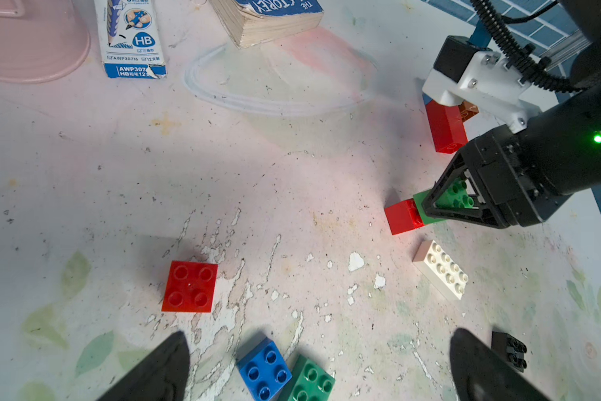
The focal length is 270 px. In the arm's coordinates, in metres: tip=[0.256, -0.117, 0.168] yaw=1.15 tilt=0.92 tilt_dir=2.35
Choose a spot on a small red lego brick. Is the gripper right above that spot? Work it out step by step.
Small red lego brick: pixel (445, 118)
Going straight down, the gripper lands at: (239, 310)
Error right in the picture ≈ 0.262 m
Error up in the picture ≈ 0.233 m
Picture right, in the arm's axes = (cos(yaw), sin(yaw)) = (cos(1.15), sin(1.15)) = (0.408, 0.913)
Picture up, in the arm's axes = (-sin(yaw), cos(yaw)) = (-0.913, 0.408)
Move = error right · picture right + error up · picture up = 0.262 · (0.408, 0.913) + 0.233 · (-0.913, 0.408) = (-0.106, 0.334) m
Goal = tip + move = (0.256, -0.117) + (-0.106, 0.334) = (0.150, 0.217) m
Length of the move = √((-0.106)² + 0.334²) = 0.350 m
Lined up (within 0.02 m)? 0.350 ≥ 0.02, so no
